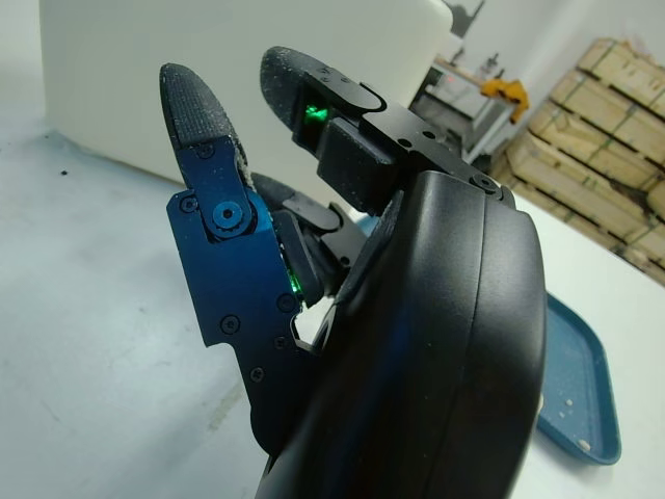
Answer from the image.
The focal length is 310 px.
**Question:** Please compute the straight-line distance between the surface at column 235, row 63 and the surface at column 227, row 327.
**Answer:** 19.0 cm

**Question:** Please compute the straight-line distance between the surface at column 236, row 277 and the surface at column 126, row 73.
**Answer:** 22.4 cm

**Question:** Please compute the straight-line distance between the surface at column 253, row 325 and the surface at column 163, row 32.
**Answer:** 21.6 cm

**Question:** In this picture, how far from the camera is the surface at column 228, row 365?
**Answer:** 18.4 cm

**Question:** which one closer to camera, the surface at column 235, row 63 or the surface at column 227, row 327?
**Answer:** the surface at column 227, row 327

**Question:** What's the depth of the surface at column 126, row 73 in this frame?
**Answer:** 21.6 cm

